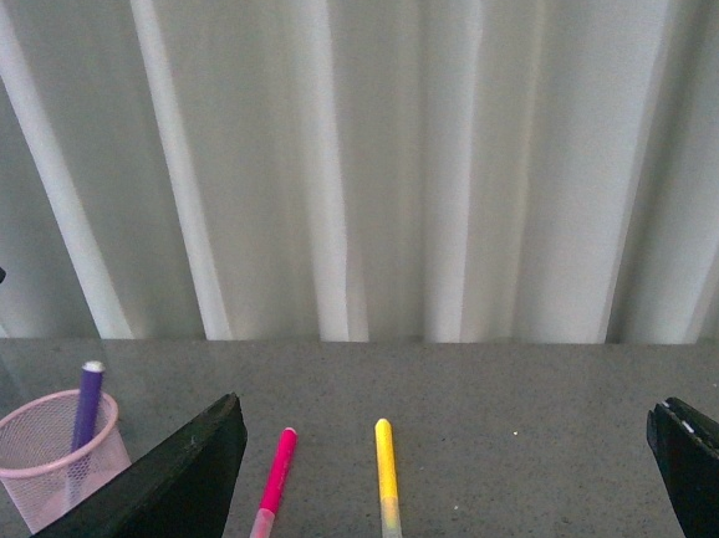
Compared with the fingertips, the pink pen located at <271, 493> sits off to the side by 5 inches left.
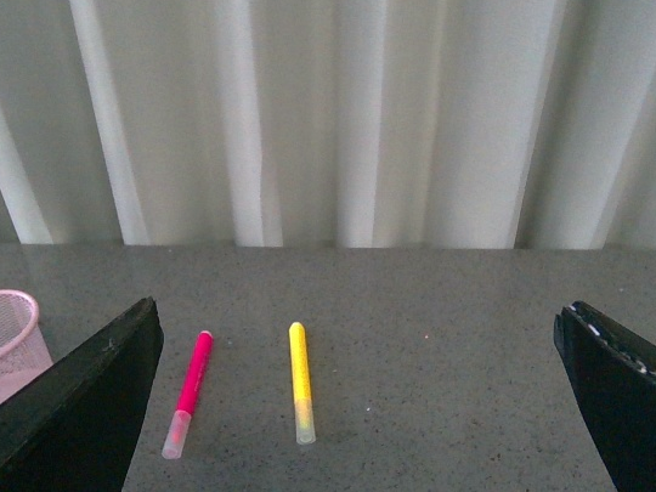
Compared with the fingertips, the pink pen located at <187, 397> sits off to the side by 5 inches left.
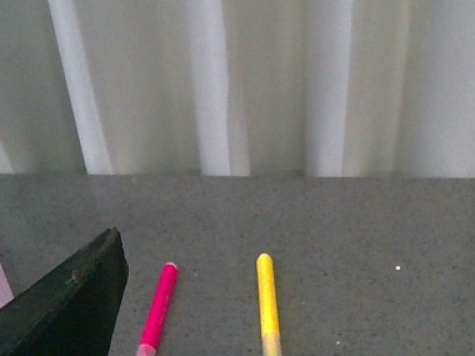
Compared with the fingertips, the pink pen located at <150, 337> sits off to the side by 5 inches left.
